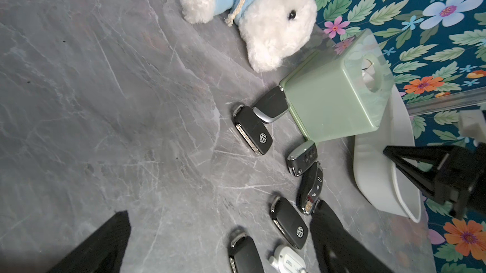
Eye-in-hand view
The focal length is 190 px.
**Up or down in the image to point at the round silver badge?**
down

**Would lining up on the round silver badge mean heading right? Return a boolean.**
True

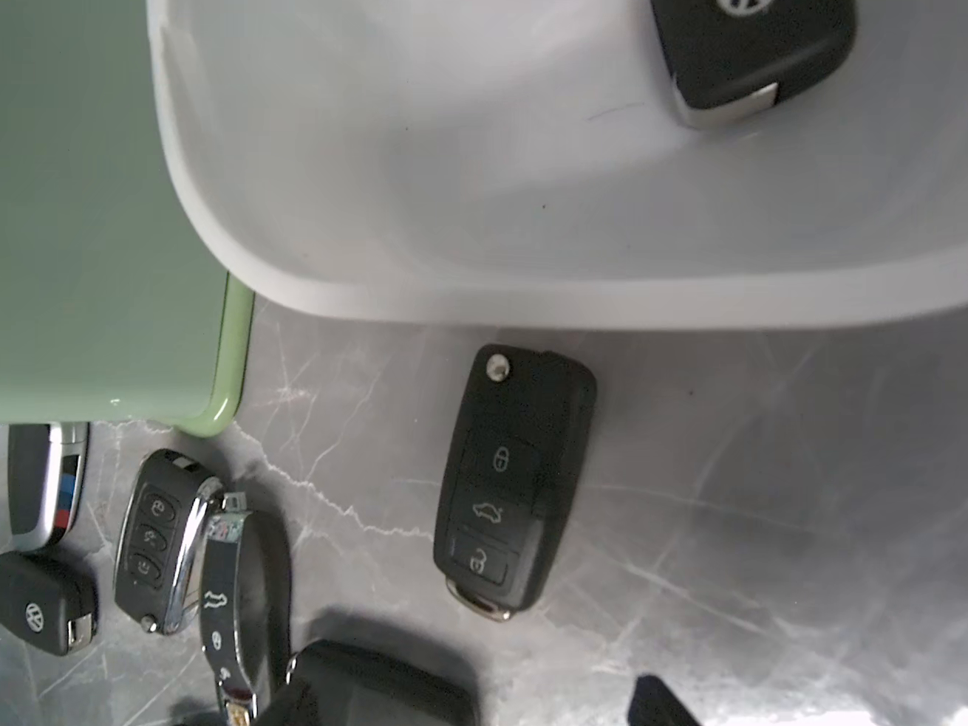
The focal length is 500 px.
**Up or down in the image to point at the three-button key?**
up

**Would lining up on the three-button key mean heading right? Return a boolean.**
True

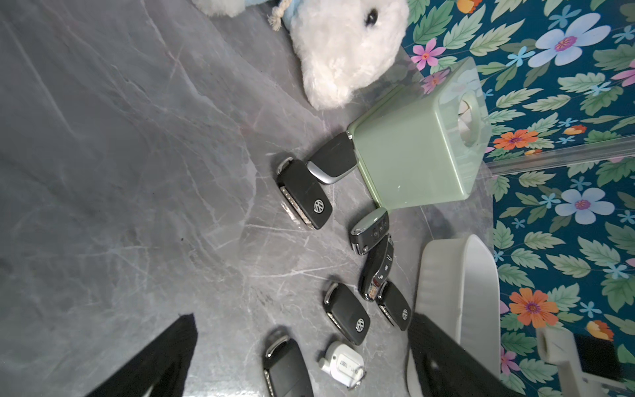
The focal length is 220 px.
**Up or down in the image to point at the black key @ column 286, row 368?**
down

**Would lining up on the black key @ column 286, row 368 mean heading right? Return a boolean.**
False

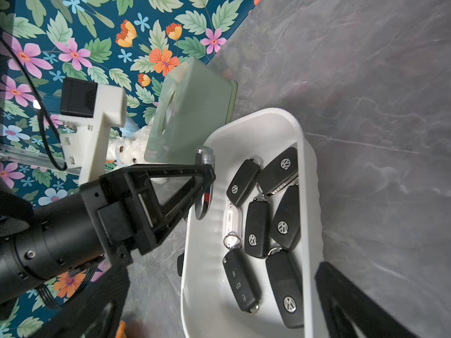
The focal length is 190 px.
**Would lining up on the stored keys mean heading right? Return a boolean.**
True

